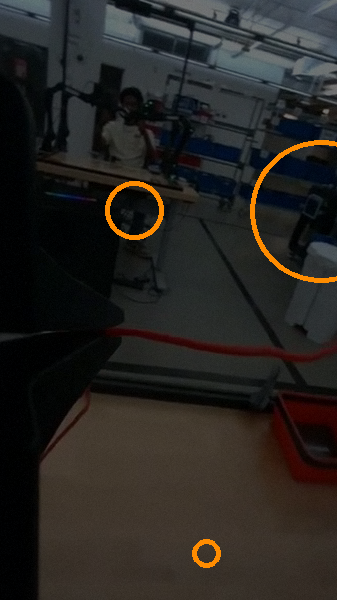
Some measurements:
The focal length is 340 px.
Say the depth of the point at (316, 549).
0.33 m.
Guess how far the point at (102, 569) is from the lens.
0.28 m.
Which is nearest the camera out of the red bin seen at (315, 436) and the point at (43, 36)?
The red bin seen at (315, 436).
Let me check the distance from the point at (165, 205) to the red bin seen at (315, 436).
2.27 m.
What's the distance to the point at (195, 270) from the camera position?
3.15 m.
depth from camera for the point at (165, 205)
2.53 m.
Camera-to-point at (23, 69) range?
4.18 m.
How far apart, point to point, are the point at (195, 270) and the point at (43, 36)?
3.56 m.
